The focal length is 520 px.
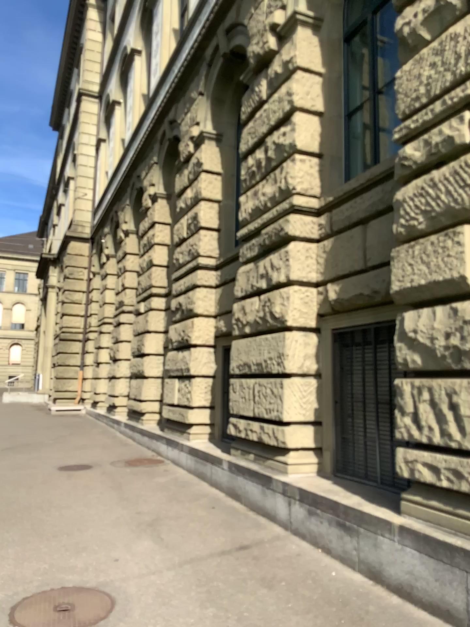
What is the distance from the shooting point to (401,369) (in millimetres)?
3904

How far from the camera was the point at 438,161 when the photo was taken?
3809 millimetres

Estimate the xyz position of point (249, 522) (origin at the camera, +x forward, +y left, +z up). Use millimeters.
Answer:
(4910, -149, -2046)

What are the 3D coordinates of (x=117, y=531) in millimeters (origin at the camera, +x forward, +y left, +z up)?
(4621, 1045, -2014)

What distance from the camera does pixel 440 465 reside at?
3.48 metres

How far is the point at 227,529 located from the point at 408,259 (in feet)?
9.45

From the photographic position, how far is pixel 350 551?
13.2 feet

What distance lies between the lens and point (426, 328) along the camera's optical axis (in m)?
3.65

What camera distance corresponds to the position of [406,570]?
346 centimetres

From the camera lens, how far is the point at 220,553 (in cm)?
421

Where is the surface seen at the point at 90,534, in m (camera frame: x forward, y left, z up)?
(4.56, 1.27, -2.01)

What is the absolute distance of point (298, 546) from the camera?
4445 mm

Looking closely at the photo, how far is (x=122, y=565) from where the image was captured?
3973mm

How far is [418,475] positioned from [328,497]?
3.11 feet
